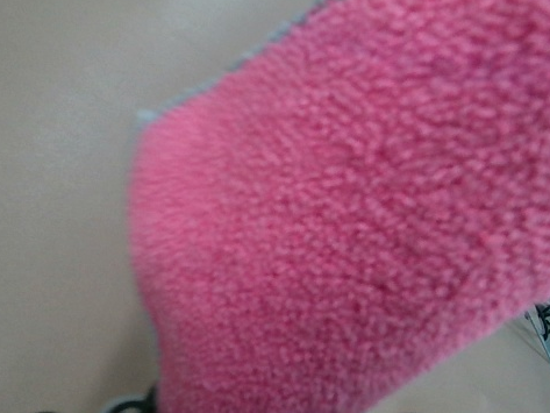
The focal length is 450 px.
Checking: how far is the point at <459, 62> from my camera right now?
Close to 7.4 cm.
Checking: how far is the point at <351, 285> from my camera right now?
Close to 8.4 cm.
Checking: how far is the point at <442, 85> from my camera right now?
Close to 7.5 cm.
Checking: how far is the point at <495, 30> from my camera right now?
Close to 7.1 cm.
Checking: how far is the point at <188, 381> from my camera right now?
Close to 10.0 cm.
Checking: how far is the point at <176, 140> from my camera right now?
Close to 10.4 cm.
